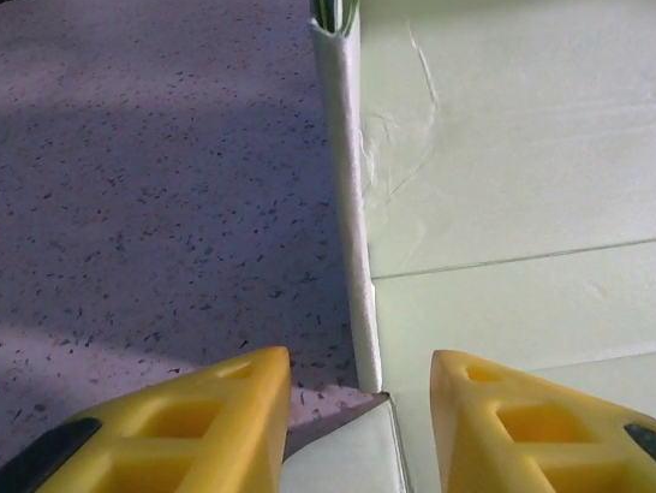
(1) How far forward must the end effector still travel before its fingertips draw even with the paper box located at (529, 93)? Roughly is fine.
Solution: 4 centimeters
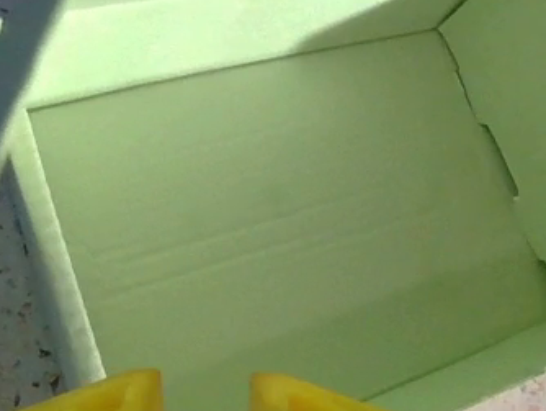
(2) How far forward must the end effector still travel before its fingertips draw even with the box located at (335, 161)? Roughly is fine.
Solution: 10 centimeters
